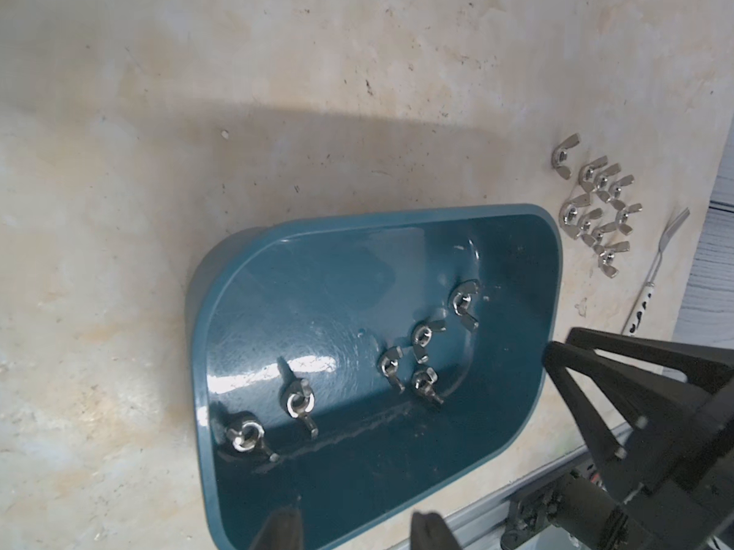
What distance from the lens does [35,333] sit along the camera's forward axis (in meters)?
0.168

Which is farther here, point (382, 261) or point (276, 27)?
point (382, 261)

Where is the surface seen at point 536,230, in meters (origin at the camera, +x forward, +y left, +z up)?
(0.273, -0.108, 0.026)

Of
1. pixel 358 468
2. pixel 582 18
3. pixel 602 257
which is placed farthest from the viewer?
pixel 602 257

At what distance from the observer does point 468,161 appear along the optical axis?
0.990ft

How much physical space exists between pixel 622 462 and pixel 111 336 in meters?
0.252

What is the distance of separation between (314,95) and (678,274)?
0.596m

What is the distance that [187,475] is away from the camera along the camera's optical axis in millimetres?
225

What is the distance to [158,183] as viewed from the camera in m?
0.185

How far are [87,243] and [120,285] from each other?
2.2 centimetres

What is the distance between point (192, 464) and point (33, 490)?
73 millimetres

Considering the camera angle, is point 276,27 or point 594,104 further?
point 594,104

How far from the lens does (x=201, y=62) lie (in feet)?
0.609

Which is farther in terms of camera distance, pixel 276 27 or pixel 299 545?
pixel 276 27

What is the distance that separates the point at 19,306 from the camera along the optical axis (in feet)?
0.535

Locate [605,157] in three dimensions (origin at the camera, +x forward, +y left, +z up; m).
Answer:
(0.390, -0.214, 0.099)

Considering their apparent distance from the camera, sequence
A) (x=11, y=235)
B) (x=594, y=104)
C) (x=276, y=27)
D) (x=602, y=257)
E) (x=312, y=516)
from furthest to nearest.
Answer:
(x=602, y=257)
(x=594, y=104)
(x=312, y=516)
(x=276, y=27)
(x=11, y=235)

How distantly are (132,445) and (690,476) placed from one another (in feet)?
0.855

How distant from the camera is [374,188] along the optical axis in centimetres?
25.8

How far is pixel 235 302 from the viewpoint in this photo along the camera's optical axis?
0.714 ft

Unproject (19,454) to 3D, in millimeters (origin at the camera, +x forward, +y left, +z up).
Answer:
(174, 158, -76)

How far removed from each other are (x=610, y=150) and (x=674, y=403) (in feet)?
0.977

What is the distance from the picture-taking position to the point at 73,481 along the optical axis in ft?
0.622
